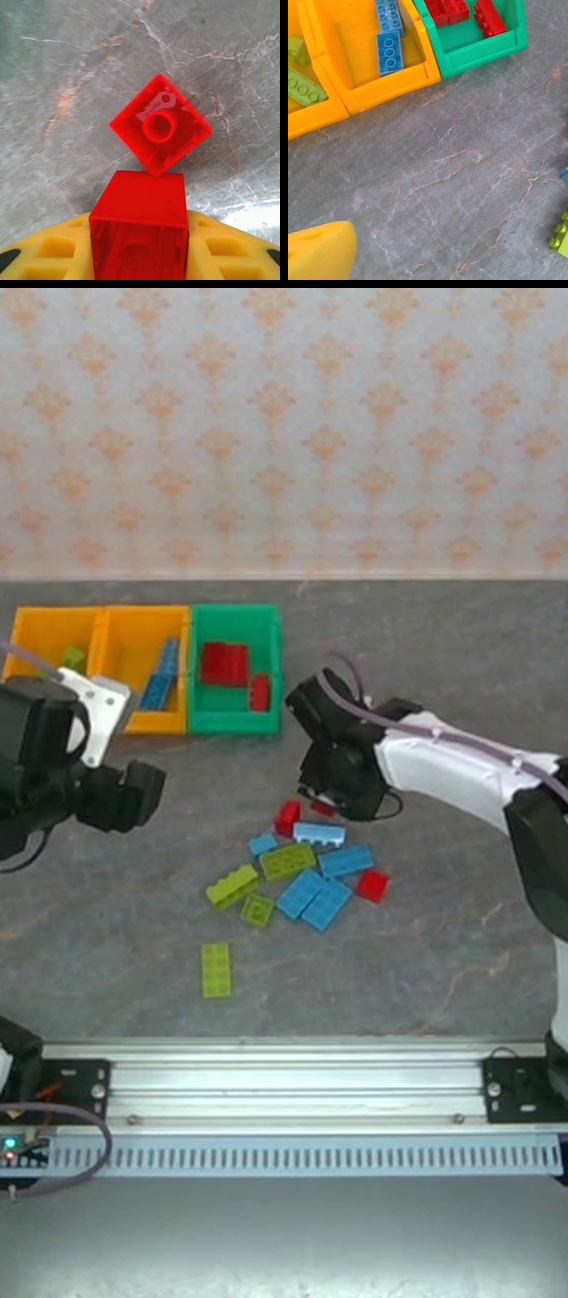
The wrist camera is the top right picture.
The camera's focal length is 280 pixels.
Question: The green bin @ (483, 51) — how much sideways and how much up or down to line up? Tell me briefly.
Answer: About 2.1 cm right and 1.4 cm up.

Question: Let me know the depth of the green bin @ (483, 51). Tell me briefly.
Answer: 34.3 cm from the camera.

